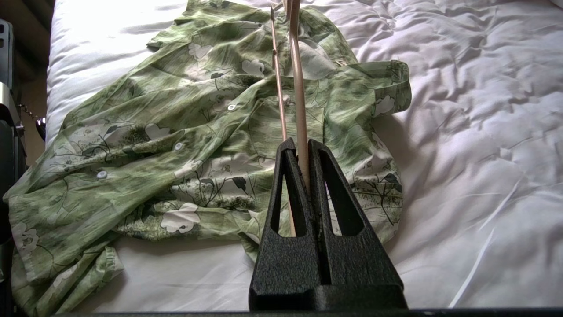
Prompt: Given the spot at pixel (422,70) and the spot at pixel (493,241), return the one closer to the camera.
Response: The spot at pixel (493,241).

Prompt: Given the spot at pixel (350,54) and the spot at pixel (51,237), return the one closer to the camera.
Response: The spot at pixel (51,237).

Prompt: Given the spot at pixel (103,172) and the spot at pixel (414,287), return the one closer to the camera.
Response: The spot at pixel (414,287).

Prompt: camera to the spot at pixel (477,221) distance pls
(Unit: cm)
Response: 36.2 cm.

